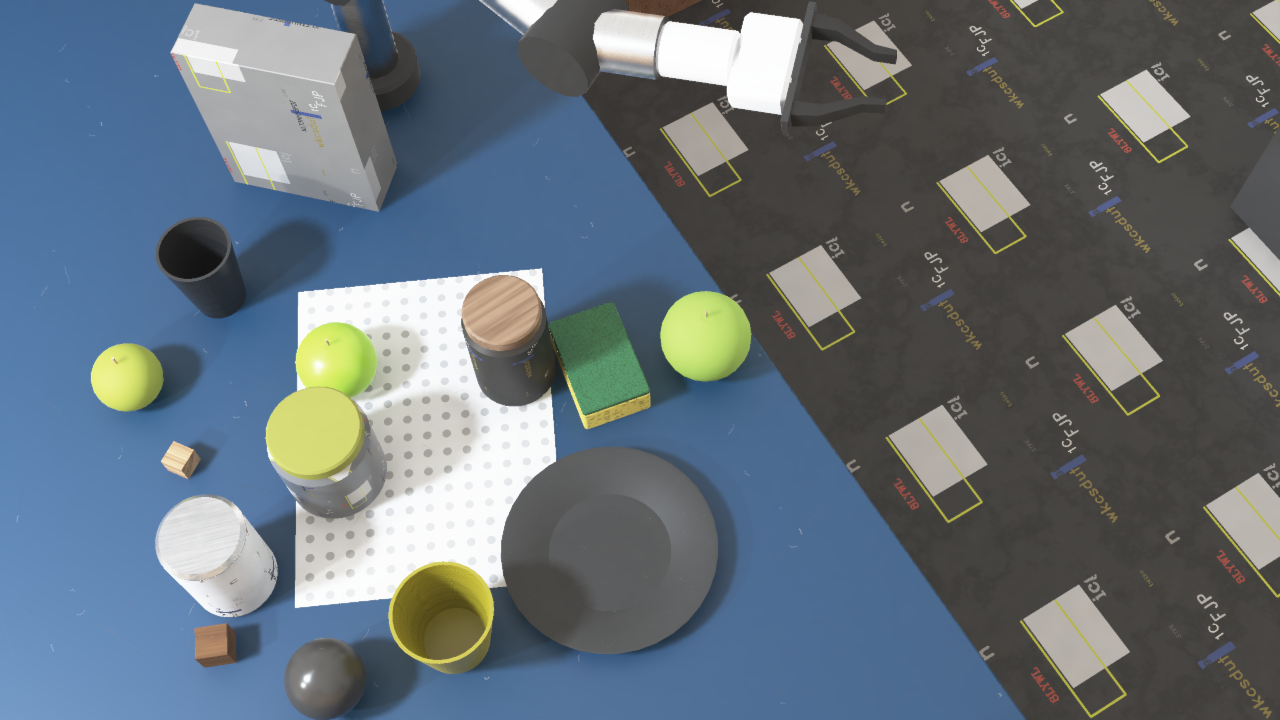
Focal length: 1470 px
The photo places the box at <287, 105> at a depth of 1.32 metres.
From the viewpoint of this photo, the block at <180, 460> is 1.31 metres away.
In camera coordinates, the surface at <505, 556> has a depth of 1.27 metres.
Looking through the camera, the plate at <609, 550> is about 1.28 metres away.
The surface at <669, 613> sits 1.25 metres from the camera.
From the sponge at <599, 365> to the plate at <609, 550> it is 0.17 metres.
